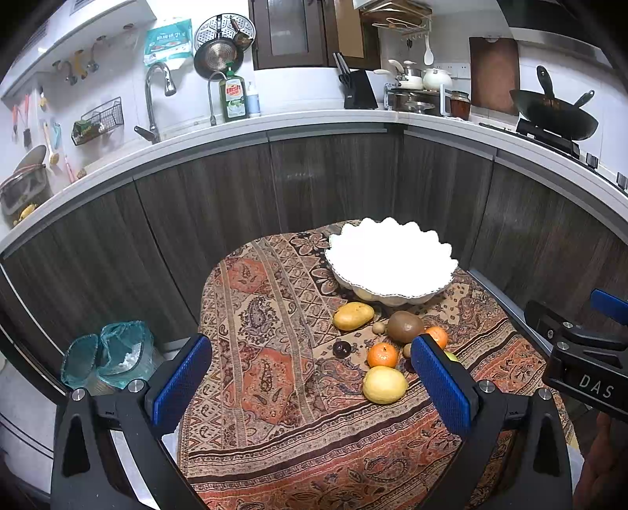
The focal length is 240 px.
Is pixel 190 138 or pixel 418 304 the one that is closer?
pixel 418 304

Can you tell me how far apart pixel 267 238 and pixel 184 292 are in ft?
1.21

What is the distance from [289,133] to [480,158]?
515mm

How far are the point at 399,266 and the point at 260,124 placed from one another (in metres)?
0.50

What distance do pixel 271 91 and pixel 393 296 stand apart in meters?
1.09

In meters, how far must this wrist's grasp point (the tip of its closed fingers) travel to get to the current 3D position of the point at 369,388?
0.22

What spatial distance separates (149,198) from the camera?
54.9cm

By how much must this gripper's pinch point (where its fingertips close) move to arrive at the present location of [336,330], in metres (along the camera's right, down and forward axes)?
(0.044, 0.079, 0.284)

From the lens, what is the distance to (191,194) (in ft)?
1.96

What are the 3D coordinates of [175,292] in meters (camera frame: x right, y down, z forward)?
(-0.473, 0.090, 0.744)

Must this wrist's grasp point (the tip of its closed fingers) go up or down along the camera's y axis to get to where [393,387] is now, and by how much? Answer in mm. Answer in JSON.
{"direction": "down", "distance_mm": 127}

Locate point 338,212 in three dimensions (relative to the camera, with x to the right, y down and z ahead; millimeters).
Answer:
(92, -184, 809)

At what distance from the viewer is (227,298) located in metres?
0.49

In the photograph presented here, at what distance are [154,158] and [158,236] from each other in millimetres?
239

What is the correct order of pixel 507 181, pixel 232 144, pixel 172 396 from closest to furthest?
pixel 172 396
pixel 507 181
pixel 232 144

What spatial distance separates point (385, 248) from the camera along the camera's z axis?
0.58 m

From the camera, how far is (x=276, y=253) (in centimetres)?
62.0

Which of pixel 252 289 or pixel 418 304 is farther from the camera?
pixel 252 289

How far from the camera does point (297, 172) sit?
0.68 metres

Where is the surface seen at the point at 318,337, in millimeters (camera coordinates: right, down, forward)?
(12, 123, 408)

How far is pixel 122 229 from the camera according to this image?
555 millimetres

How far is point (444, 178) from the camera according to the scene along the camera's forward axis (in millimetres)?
584

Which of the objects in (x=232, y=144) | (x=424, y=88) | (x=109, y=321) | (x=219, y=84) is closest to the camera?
(x=232, y=144)

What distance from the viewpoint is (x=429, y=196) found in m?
0.67

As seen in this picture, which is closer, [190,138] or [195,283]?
[190,138]

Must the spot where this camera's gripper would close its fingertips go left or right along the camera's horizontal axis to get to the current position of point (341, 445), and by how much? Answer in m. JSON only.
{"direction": "right", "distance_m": 0.040}

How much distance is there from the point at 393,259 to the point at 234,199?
46.5 centimetres
